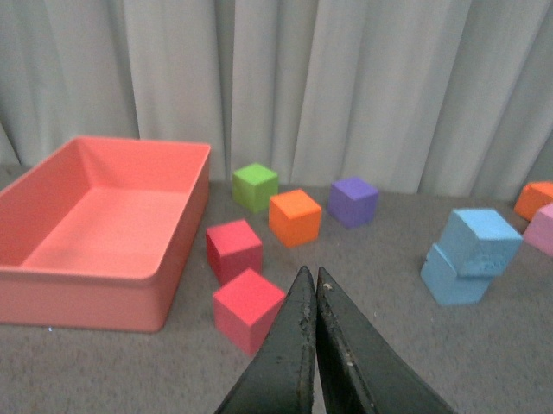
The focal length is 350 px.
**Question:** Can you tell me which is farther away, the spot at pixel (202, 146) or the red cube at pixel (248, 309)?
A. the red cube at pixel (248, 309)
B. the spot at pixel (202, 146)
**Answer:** B

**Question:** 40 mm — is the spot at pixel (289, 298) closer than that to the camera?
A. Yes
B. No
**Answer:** B

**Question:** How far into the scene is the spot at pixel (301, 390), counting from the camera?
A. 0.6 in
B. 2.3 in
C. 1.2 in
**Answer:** B

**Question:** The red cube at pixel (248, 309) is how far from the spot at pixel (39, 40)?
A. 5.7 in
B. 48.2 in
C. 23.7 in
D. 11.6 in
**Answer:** C

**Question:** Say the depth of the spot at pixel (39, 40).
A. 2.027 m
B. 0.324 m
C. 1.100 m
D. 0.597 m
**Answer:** D

